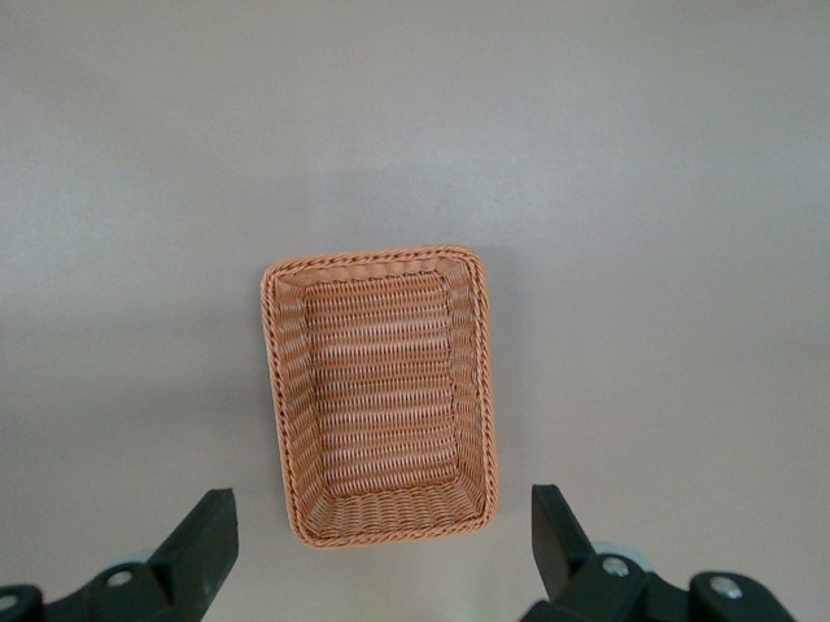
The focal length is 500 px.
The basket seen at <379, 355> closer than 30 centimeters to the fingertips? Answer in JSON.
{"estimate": false}
